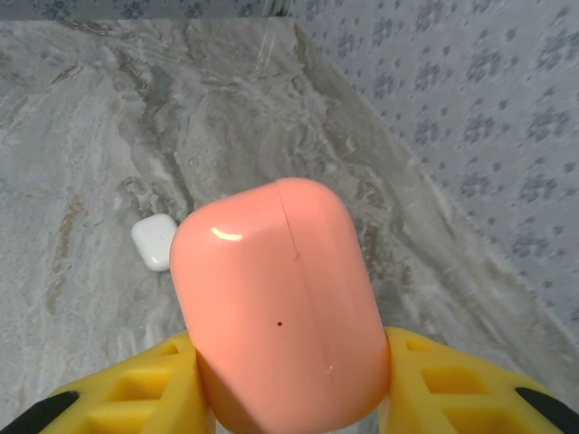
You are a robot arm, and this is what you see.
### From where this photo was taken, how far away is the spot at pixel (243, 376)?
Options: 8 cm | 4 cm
8 cm

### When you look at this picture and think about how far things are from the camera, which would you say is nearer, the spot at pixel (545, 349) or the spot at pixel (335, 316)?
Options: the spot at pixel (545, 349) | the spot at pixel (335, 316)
the spot at pixel (335, 316)

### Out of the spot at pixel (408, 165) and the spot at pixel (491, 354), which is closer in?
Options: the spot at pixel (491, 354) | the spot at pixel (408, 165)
the spot at pixel (491, 354)

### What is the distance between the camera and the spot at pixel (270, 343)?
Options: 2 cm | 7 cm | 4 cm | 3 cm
7 cm

